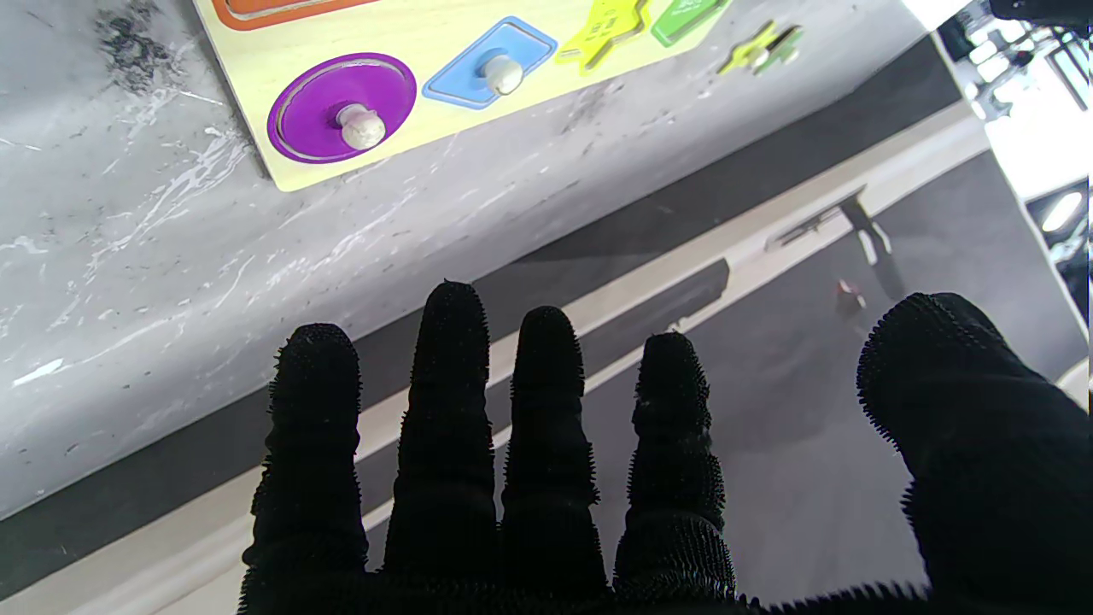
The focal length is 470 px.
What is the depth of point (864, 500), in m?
0.644
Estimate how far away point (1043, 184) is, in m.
3.136
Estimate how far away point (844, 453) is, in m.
0.649
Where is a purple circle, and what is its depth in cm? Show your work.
Location: (365, 79)
Edge pixels: (269, 138), (414, 78)
Span in the image = √((414 - 269)² + (138 - 78)²) = 157 px
Real span ≈ 4.9 cm
Depth = focal length · real span / span in the image = 470 · 4.9 / 157 = 14.7 cm
